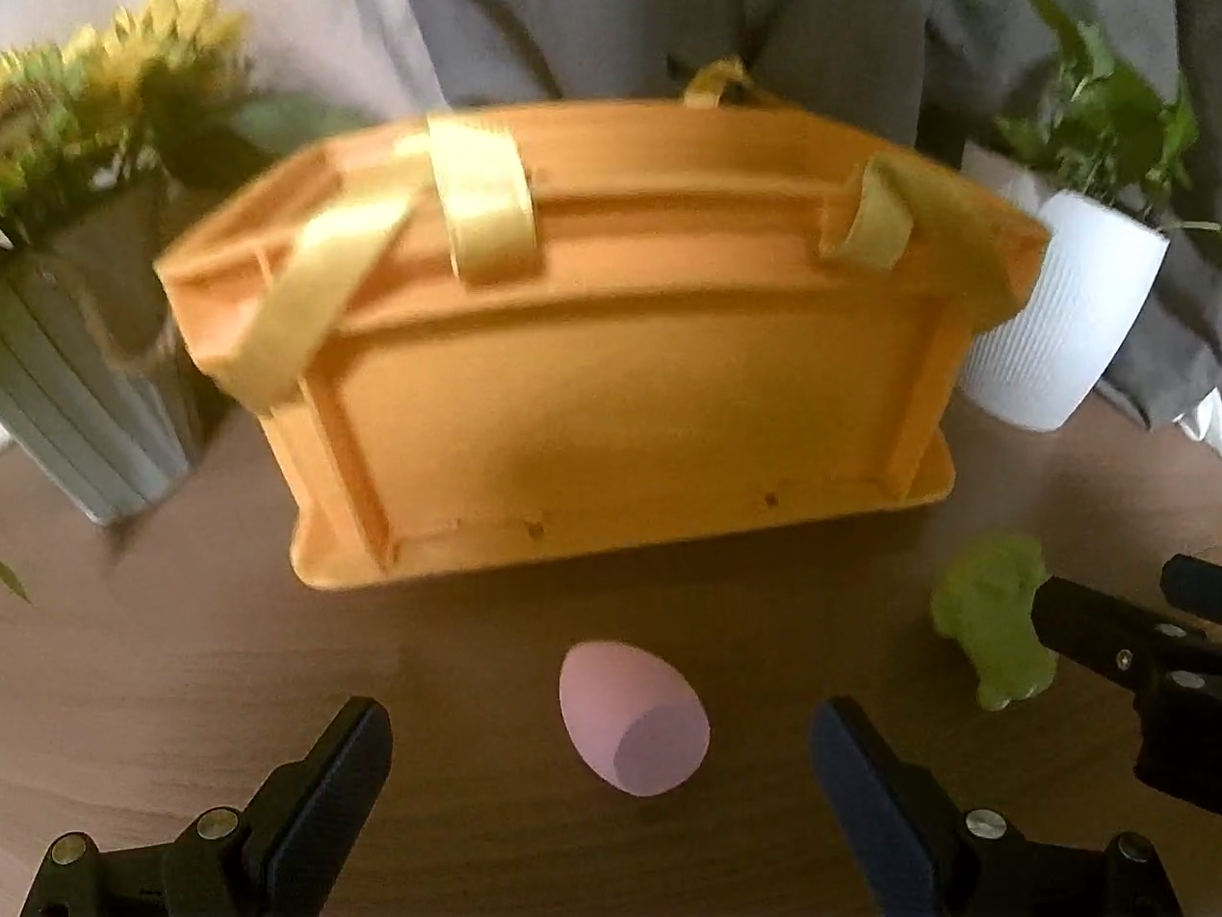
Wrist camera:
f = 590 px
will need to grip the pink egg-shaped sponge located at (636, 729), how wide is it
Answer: 1.4 inches
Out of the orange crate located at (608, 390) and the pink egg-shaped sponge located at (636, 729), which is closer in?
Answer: the pink egg-shaped sponge
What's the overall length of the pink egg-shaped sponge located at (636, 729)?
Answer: 2.0 inches
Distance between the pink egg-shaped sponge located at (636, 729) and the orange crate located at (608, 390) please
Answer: 4.0 inches
